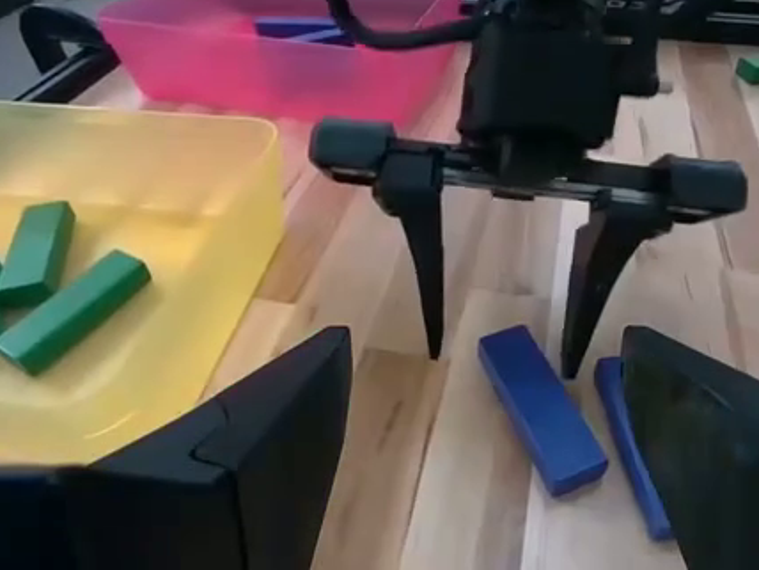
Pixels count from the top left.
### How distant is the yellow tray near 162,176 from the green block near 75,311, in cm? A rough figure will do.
roughly 11 cm

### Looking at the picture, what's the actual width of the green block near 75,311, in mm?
roughly 26 mm

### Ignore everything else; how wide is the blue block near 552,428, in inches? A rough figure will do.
roughly 1 in

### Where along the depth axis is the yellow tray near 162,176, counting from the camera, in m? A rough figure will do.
roughly 0.36 m

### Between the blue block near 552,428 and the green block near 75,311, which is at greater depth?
the green block

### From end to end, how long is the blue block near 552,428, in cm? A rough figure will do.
roughly 8 cm

